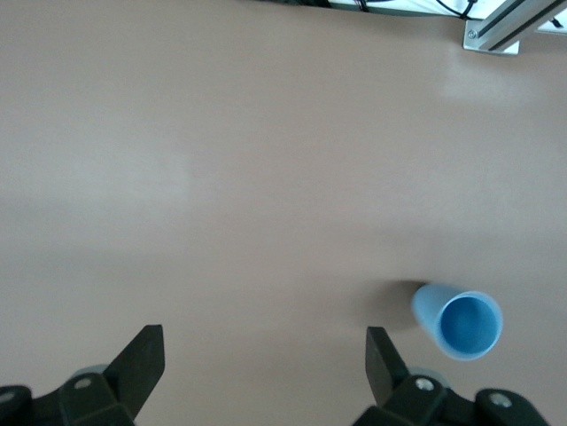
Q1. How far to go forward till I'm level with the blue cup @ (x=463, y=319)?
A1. approx. 10.5 inches

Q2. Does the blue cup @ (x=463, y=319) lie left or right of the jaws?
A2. right

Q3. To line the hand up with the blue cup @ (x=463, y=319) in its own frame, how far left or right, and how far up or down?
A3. right 9.4 inches, then down 3.7 inches

